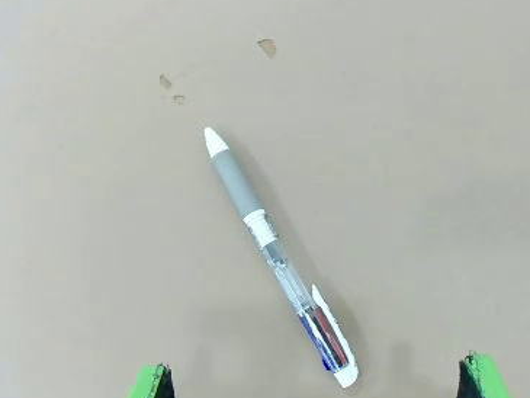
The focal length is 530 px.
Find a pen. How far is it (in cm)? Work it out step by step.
Position in the image: (310, 305)
Edge pixels: (208, 128), (352, 382)
Span in the image = √((352 - 208)² + (382 - 128)²) = 292 px
True span ≈ 13.9 cm
Distance from the camera = focal length · true span / span in the image = 530 · 13.9 / 292 = 25.2 cm
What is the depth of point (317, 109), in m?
0.254
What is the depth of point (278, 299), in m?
0.247
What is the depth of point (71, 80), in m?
0.277
